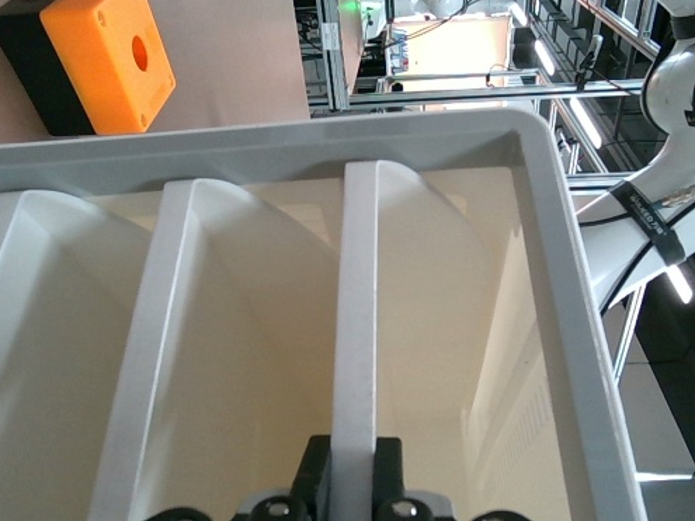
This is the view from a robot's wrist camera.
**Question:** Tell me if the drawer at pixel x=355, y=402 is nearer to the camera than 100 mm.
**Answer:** nope

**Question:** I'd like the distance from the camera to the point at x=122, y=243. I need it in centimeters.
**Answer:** Depth: 23.7 cm.

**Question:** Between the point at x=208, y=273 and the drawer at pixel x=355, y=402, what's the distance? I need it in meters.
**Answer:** It's about 0.087 m.

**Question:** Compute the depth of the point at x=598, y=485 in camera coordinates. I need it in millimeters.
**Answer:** 129 mm from the camera.

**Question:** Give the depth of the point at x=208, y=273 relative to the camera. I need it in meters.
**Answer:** Around 0.214 m.

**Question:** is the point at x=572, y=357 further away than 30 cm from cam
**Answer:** nope

